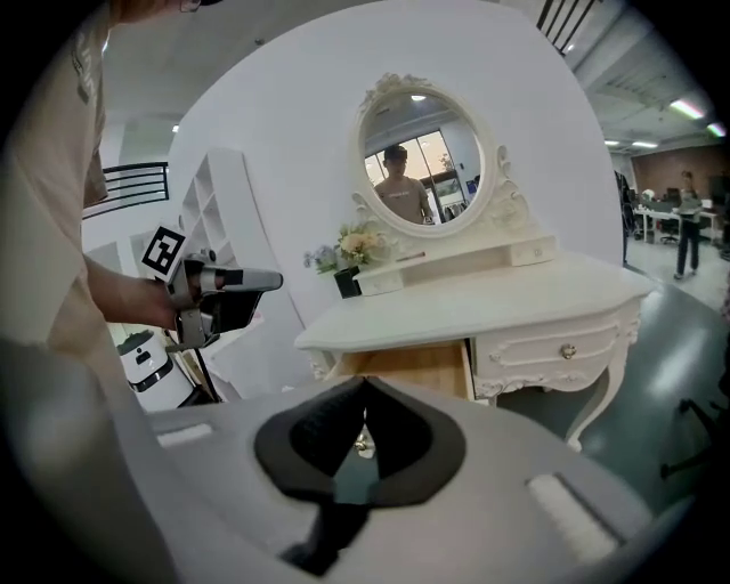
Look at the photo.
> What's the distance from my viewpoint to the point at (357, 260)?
Close to 701 mm.
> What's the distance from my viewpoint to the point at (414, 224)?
Close to 636 mm.
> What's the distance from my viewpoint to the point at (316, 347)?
Close to 461 mm.
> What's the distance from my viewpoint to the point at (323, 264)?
Close to 788 mm.
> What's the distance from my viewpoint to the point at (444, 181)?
Close to 583 mm.
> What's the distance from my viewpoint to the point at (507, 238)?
Close to 451 mm.
